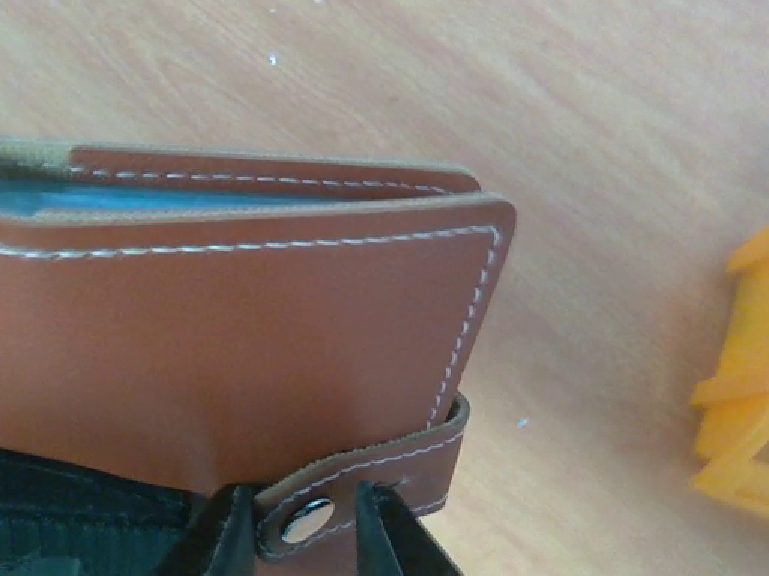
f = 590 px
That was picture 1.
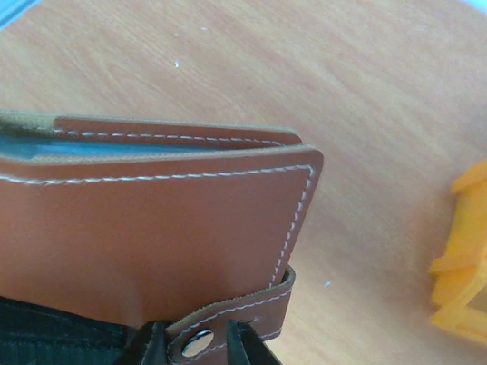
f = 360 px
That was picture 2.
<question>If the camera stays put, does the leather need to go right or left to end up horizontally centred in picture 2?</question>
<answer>right</answer>
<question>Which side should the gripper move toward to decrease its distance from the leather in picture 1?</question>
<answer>left</answer>
